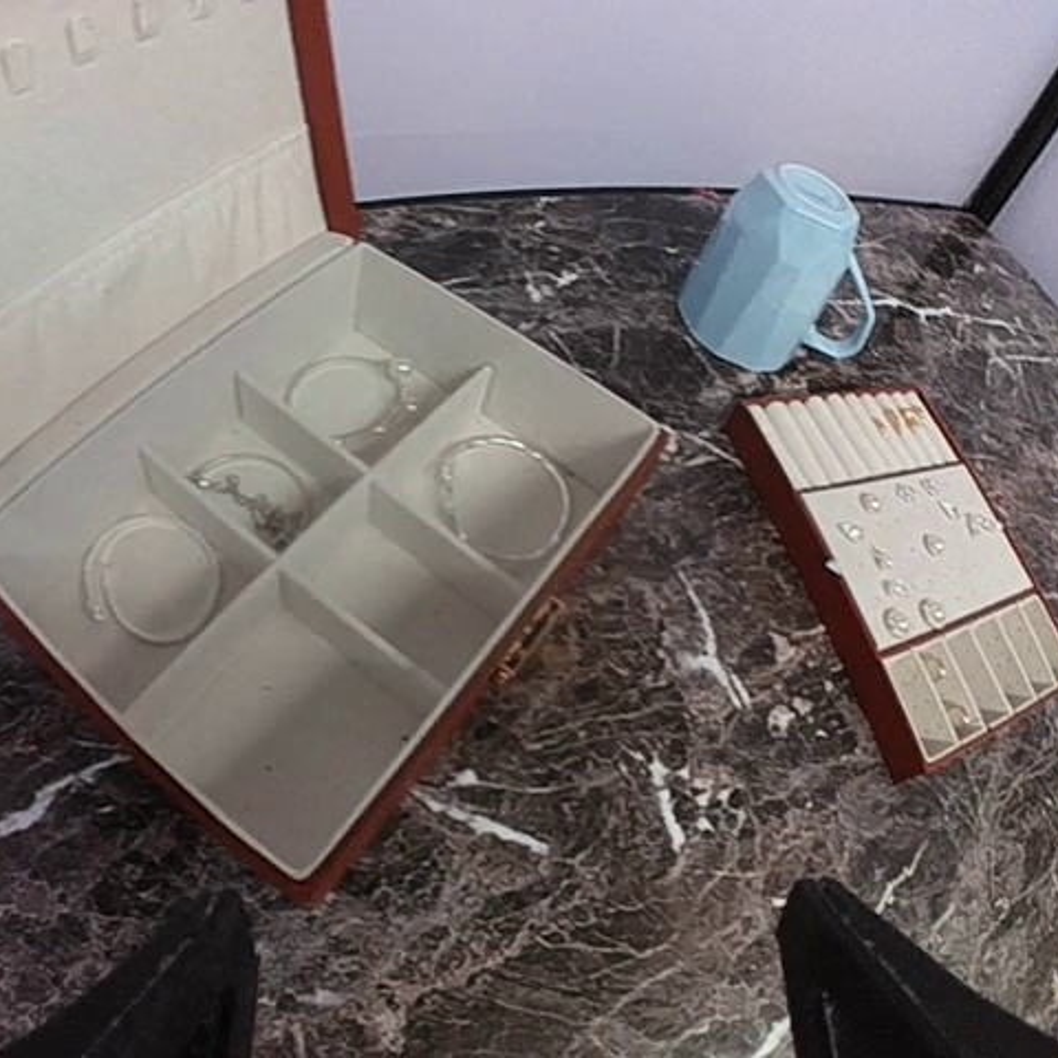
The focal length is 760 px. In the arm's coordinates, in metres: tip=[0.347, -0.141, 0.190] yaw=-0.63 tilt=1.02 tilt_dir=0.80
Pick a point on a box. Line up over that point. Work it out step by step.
Box: at (270, 494)
Spot straight below the gripper: (406, 958)
Offset right in the image ≈ -0.071 m
Offset up in the image ≈ 0.185 m
Image right, in the arm's axes = (cos(yaw), sin(yaw)) = (cos(-0.63), sin(-0.63)) = (0.808, -0.589)
Image up, in the arm's axes = (-sin(yaw), cos(yaw)) = (0.589, 0.808)
Move = offset right × image right + offset up × image up = -0.071 × (0.808, -0.589) + 0.185 × (0.589, 0.808) = (0.052, 0.191) m
Goal = tip + move = (0.347, -0.141) + (0.052, 0.191) = (0.399, 0.050) m
Distance to move = √(0.052² + 0.191²) = 0.198 m
Lined up before moving (within 0.02 m)? 0.198 ≥ 0.02, so no
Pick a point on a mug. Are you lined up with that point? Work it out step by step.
Mug: at (779, 252)
Spot straight below the gripper: (406, 958)
Offset right in the image ≈ 0.168 m
Offset up in the image ≈ 0.324 m
Image right, in the arm's axes = (cos(yaw), sin(yaw)) = (cos(-0.63), sin(-0.63)) = (0.808, -0.589)
Image up, in the arm's axes = (-sin(yaw), cos(yaw)) = (0.589, 0.808)
Move = offset right × image right + offset up × image up = 0.168 × (0.808, -0.589) + 0.324 × (0.589, 0.808) = (0.327, 0.163) m
Goal = tip + move = (0.347, -0.141) + (0.327, 0.163) = (0.674, 0.022) m
Distance to move = √(0.327² + 0.163²) = 0.365 m
Lined up (within 0.02 m)? 0.365 ≥ 0.02, so no
